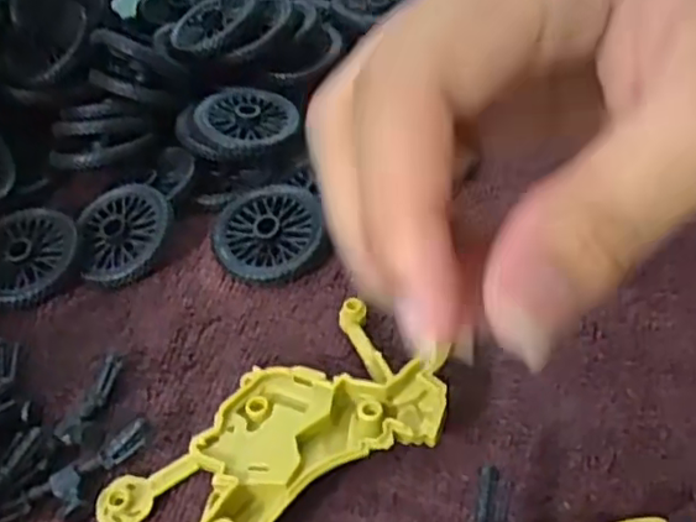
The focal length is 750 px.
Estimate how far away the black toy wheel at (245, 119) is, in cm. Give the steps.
Edges: (176, 124), (300, 124)
Real span ≈ 4.6 cm
Span in the image = 300 − 176 = 124 px
Depth = focal length × real span ÷ span in the image = 750 × 4.6 ÷ 124 = 27.8 cm
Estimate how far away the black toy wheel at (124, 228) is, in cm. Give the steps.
Edges: (124, 184), (124, 284)
Real span ≈ 3.3 cm
Span in the image = 284 − 184 = 100 px
Depth = focal length × real span ÷ span in the image = 750 × 3.3 ÷ 100 = 24.8 cm
